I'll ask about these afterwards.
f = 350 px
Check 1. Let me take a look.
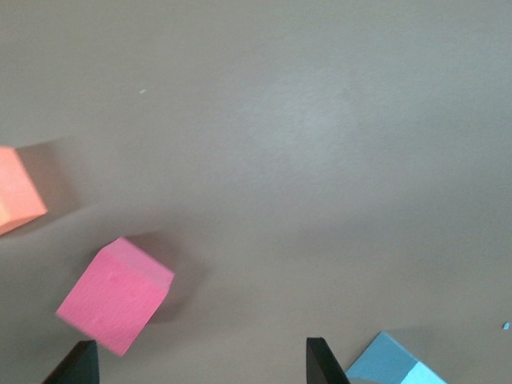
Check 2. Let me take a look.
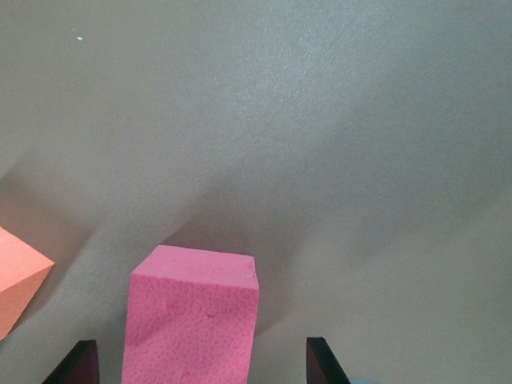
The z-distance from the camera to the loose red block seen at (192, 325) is 6.4 in.
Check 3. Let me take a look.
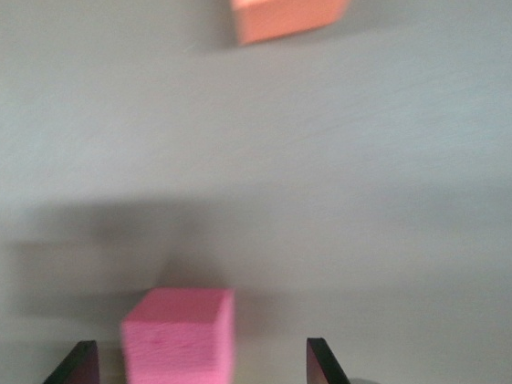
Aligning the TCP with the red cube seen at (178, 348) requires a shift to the left.
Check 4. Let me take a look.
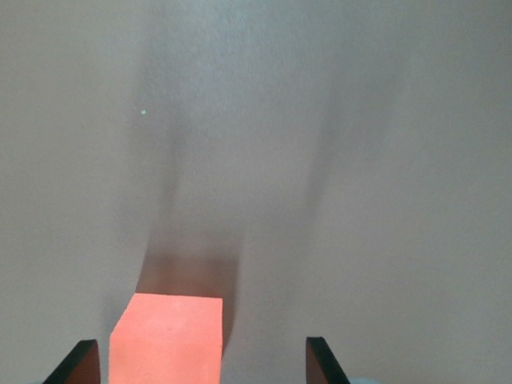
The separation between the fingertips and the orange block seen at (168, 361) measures 1.4 in.
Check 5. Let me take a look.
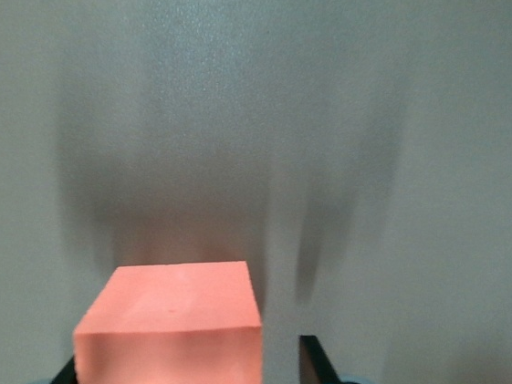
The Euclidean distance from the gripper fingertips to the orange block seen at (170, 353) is 2.3 in.
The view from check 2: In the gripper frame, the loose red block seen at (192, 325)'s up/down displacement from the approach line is 0.4 in up.
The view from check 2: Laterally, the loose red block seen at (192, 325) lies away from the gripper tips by 0.2 in left.
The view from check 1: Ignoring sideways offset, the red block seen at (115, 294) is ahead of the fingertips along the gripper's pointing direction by 3.8 in.
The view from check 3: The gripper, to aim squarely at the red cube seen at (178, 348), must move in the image down.
